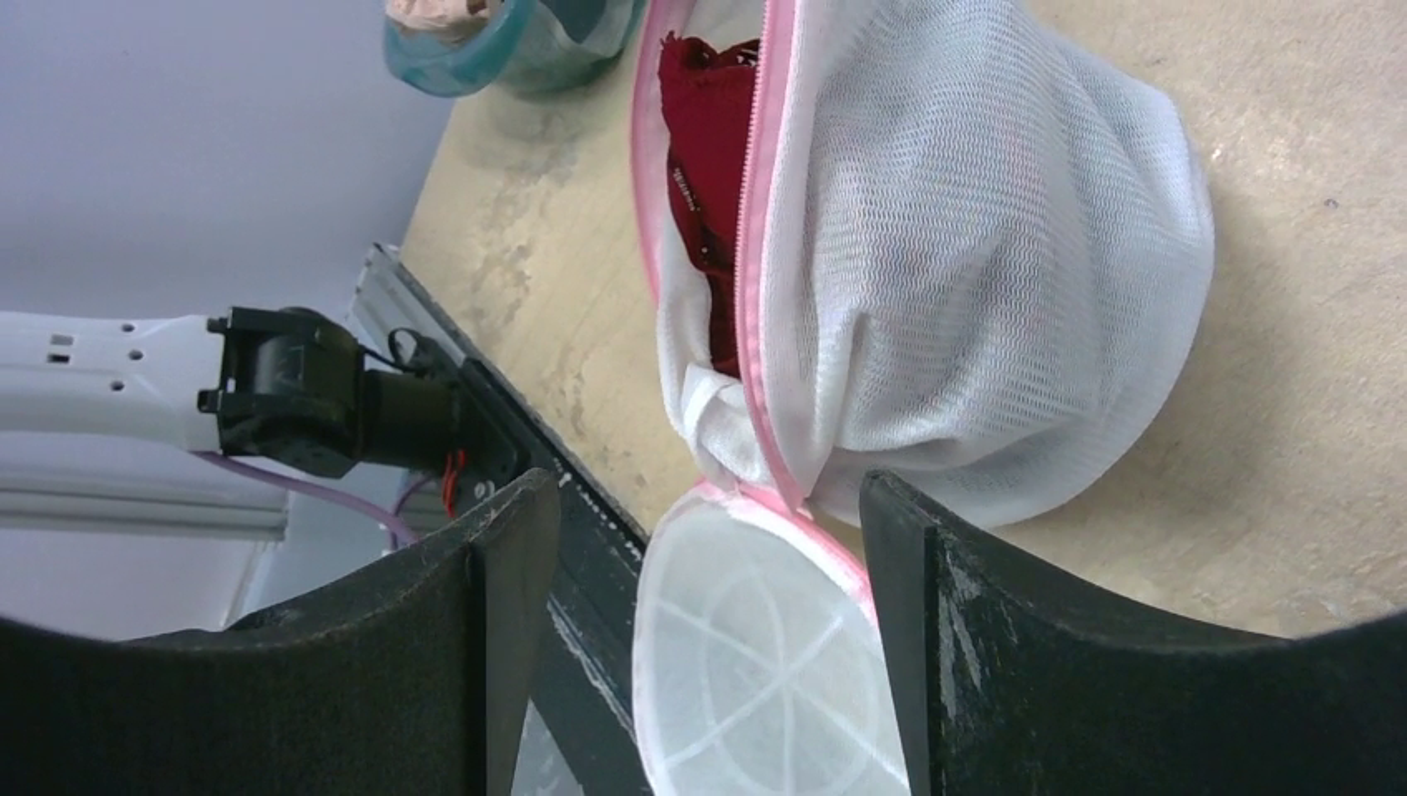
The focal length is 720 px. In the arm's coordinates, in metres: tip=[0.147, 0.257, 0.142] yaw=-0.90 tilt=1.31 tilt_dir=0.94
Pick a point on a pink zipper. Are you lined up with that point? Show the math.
Pink zipper: pixel (749, 310)
Going straight down, the gripper lands at: (992, 536)
Offset right in the picture ≈ 0.003 m
Offset up in the picture ≈ 0.041 m
Picture right, in the arm's axes = (cos(yaw), sin(yaw)) = (cos(-0.90), sin(-0.90)) = (0.622, -0.783)
Picture up, in the arm's axes = (-sin(yaw), cos(yaw)) = (0.783, 0.622)
Move = offset right × picture right + offset up × picture up = 0.003 × (0.622, -0.783) + 0.041 × (0.783, 0.622) = (0.034, 0.023) m
Goal = tip + move = (0.147, 0.257) + (0.034, 0.023) = (0.181, 0.280) m
Distance to move = √(0.034² + 0.023²) = 0.041 m
Lined up (within 0.02 m)? 0.041 ≥ 0.02, so no
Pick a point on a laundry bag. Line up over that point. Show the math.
Laundry bag: pixel (925, 208)
Going straight down, the gripper lands at: (992, 536)
Offset right in the picture ≈ 0.044 m (measured in the arm's xy plane; from this camera angle, the point appears left of the landing spot)
Offset up in the picture ≈ 0.055 m
Picture right, in the arm's axes = (cos(yaw), sin(yaw)) = (cos(-0.90), sin(-0.90)) = (0.622, -0.783)
Picture up, in the arm's axes = (-sin(yaw), cos(yaw)) = (0.783, 0.622)
Move = offset right × picture right + offset up × picture up = 0.044 × (0.622, -0.783) + 0.055 × (0.783, 0.622) = (0.070, 0.000) m
Goal = tip + move = (0.147, 0.257) + (0.070, 0.000) = (0.217, 0.257) m
Distance to move = √(0.070² + 0.000²) = 0.070 m
Lined up before moving (within 0.02 m)? 0.070 ≥ 0.02, so no
